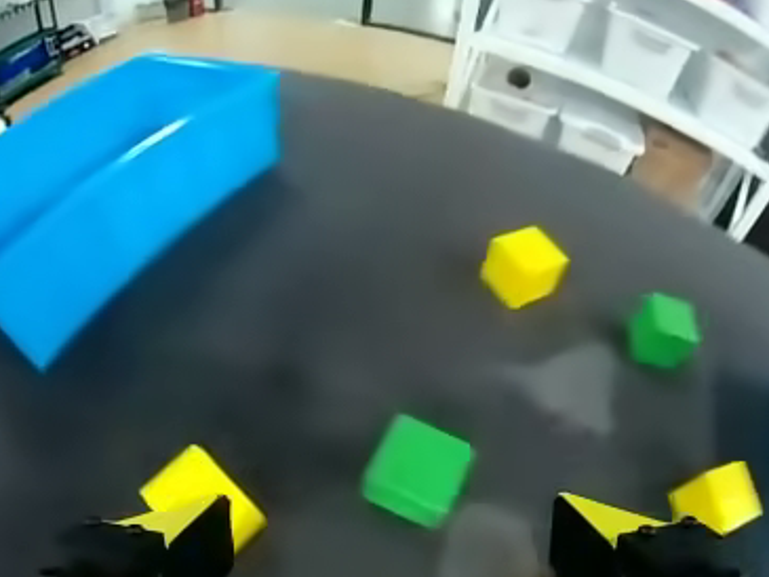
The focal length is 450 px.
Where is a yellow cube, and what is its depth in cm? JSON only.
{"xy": [523, 266], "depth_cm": 22.2}
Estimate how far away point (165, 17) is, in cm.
280.8
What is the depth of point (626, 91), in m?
1.08
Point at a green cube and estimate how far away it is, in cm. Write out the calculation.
Location: (420, 466)
Edge pixels: (377, 451), (458, 492)
Size in pixels = √((458 − 377)² + (492 − 451)²) = 91 px
Actual size ≈ 3.2 cm
Depth = focal length × actual size / size in pixels = 450 × 3.2 / 91 = 15.8 cm
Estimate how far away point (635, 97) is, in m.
1.08
